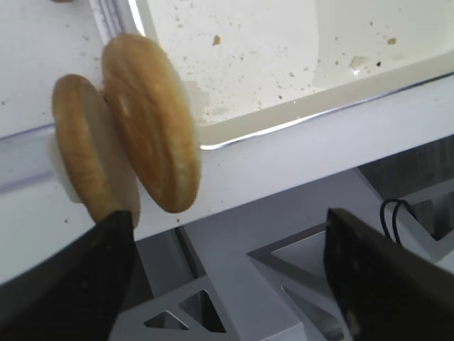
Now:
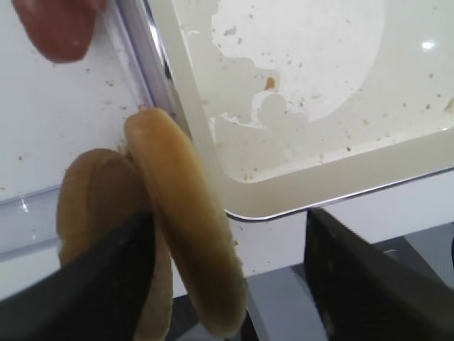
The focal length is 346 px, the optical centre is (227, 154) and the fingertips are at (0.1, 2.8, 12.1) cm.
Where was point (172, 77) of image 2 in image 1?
[140, 24]
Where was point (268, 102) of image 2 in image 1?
[215, 56]
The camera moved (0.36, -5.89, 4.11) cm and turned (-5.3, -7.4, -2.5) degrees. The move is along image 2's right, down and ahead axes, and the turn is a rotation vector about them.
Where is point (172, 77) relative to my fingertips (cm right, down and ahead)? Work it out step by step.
Match in image 1: (140, 24)
Lens distortion: small
Without the rotation = (140, 24) rotated by (5.3, 7.4, 2.5) degrees = (190, -13)
Parallax in y = -13 − 77 = -90 px
Pixels from centre = -13 − 154 = -167 px
Depth = (focal length × move down − pixels from centre × move ahead) / parallax = (346 × (-5.89) − (-167) × 4.11) / (-90) = (-2037.94 − (-686.37)) / (-90) = -1351.57 / (-90) = 15.0 cm
Right of the camera = (x − centre x) × depth / focal length = (172 − 227) × 15.0 / 346 = -2.4 cm
Down from the camera = (y − centre y) × depth / focal length = (77 − 154) × 15.0 / 346 = -3.3 cm
Offset = (right, down, depth) − fingertips = (-2.4, -3.3, 15.0) − (0.1, 2.8, 12.1) = (-2.5, -6.1, 2.9) cm
Between the fingers? no
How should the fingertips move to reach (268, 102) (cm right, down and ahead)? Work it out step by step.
Match in image 1: (215, 56)
Lens distortion: small
Without the rotation = (215, 56) rotated by (5.3, 7.4, 2.5) degrees = (265, 20)
Parallax in y = 20 − 102 = -82 px
Pixels from centre = 20 − 154 = -134 px
Depth = (focal length × move down − pixels from centre × move ahead) / parallax = (346 × (-5.89) − (-134) × 4.11) / (-82) = (-2037.94 − (-550.74)) / (-82) = -1487.2 / (-82) = 18.1 cm
Right of the camera = (x − centre x) × depth / focal length = (268 − 227) × 18.1 / 346 = 2.1 cm
Down from the camera = (y − centre y) × depth / focal length = (102 − 154) × 18.1 / 346 = -2.7 cm
Offset = (right, down, depth) − fingertips = (2.1, -2.7, 18.1) − (0.1, 2.8, 12.1) = (2.0, -5.5, 6.0) cm
Between the fingers? no
